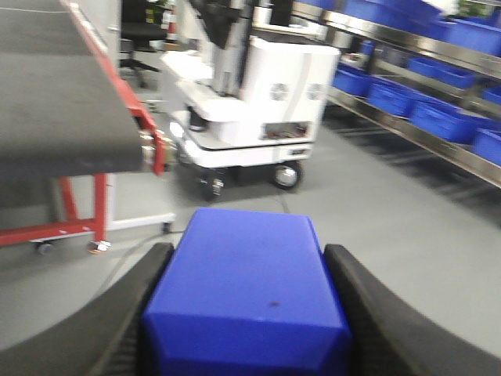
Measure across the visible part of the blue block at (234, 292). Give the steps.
True span ≈ 4.4 cm
Endpoints: (154, 292), (334, 292)
Span in pixels = 334 − 154 = 180 px
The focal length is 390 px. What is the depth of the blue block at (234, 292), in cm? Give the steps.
Distance = focal length × true span / span in pixels = 390 × 4.4 / 180 = 9.5 cm
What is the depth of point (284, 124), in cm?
201.0
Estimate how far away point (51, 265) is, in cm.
146.3
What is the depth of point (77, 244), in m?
1.585
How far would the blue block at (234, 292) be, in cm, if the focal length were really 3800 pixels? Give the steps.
Distance = focal length × true span / span in pixels = 3800 × 4.4 / 180 = 92.9 cm
